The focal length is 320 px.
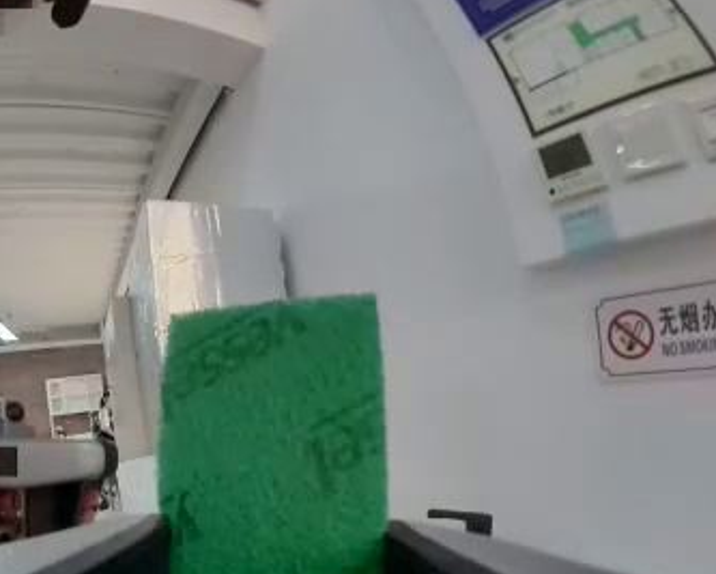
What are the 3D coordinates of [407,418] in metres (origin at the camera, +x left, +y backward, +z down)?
(-0.113, -0.662, 0.273)

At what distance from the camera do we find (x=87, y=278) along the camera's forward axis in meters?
2.832

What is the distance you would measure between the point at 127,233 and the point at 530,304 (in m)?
3.015

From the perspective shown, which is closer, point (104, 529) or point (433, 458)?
point (104, 529)

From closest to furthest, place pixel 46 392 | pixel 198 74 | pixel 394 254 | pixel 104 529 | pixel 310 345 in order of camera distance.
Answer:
pixel 104 529
pixel 310 345
pixel 394 254
pixel 198 74
pixel 46 392

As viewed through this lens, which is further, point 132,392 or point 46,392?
point 46,392

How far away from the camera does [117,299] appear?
91.8 cm

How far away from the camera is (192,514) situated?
2.69 inches

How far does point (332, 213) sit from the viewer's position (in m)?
0.846

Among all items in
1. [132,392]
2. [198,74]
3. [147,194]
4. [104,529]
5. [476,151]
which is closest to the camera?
[104,529]

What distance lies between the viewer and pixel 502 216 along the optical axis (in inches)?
22.26

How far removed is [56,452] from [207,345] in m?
0.145

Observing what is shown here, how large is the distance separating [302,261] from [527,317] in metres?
0.599

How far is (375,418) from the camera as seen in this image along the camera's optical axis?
0.090 metres

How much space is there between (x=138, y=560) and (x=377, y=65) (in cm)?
92.3

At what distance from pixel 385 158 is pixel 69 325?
5509mm

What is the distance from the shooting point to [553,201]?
46.9 cm

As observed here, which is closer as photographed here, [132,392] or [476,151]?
[476,151]

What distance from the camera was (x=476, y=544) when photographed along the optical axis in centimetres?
6.5

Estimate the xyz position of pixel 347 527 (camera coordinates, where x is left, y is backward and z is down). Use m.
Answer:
(0.000, -0.076, 0.067)

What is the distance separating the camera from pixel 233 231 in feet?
2.747

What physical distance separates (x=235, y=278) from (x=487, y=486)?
73.6 centimetres

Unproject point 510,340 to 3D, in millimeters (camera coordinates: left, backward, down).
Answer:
(-260, -544, 82)
